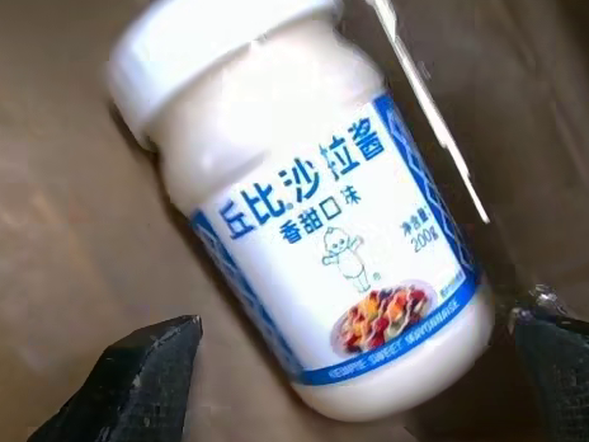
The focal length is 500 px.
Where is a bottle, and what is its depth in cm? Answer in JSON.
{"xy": [296, 173], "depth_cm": 9.5}
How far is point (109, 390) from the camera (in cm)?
6.9
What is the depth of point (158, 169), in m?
0.119
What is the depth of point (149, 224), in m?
0.116
